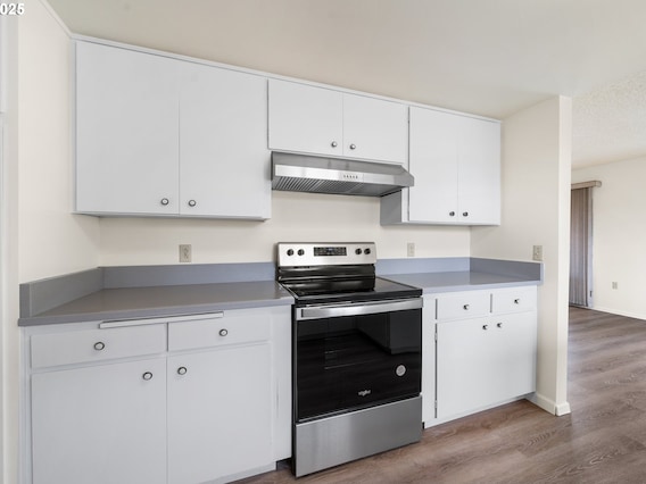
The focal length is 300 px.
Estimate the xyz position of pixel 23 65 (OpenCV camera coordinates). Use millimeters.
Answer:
(-1165, -691, 1222)

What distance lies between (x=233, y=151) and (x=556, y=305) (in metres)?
2.35

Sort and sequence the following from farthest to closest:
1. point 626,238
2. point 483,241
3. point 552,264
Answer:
point 626,238, point 483,241, point 552,264

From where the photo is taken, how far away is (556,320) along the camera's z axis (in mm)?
2008

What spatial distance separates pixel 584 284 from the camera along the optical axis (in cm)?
469

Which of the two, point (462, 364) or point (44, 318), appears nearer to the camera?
point (44, 318)

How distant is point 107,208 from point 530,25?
7.41ft

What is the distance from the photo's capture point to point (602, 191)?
14.7 feet

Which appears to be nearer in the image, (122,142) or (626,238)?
(122,142)

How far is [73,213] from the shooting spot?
1558 mm

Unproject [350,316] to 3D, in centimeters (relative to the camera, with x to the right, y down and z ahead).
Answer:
(15, 40, 159)

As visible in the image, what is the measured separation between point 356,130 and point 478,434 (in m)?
2.10

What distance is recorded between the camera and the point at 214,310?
1.42 metres

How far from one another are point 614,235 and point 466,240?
11.6 feet

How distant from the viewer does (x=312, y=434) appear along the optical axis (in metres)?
1.55

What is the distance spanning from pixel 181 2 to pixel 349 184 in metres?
1.20

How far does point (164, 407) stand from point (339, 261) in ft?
4.23

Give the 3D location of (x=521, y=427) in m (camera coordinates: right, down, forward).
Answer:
(1.30, 1.21, 1.89)

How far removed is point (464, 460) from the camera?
5.32 feet

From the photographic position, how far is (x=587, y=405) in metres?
2.11

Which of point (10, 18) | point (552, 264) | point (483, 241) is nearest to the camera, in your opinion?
point (10, 18)

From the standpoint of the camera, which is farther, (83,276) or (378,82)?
(378,82)

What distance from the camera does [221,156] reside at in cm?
172
